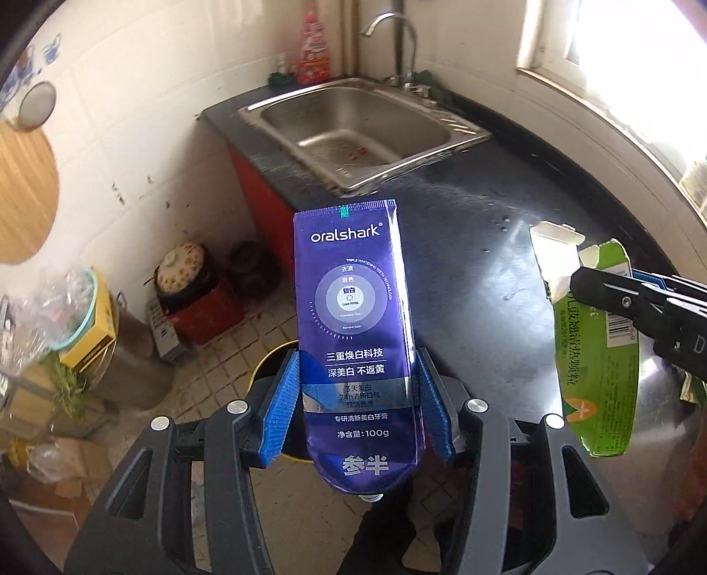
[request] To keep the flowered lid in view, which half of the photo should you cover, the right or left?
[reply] Right
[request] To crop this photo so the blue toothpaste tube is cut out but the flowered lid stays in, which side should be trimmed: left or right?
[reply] Right
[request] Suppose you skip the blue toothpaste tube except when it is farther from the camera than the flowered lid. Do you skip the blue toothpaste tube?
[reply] Yes
